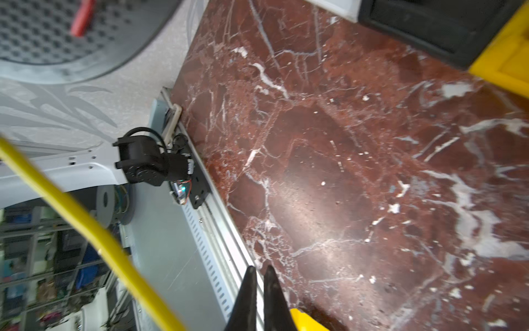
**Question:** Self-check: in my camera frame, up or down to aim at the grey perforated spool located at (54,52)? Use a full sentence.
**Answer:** To aim directly at the grey perforated spool located at (54,52), the end effector must shift, in its own camera frame, up.

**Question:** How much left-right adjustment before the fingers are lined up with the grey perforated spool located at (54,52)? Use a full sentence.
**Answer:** The TCP must translate sideways to align with the grey perforated spool located at (54,52), by 86 millimeters left.

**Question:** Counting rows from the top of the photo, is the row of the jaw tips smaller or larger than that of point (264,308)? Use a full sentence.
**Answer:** The row number is smaller for the jaw tips.

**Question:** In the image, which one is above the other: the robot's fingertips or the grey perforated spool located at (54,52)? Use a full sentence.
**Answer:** In the image, the grey perforated spool located at (54,52) is above the robot's fingertips.

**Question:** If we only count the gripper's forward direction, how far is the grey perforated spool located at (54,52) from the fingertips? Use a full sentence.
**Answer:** Ignoring sideways offset, the grey perforated spool located at (54,52) is ahead of the fingertips along the gripper's pointing direction by 32 millimeters.

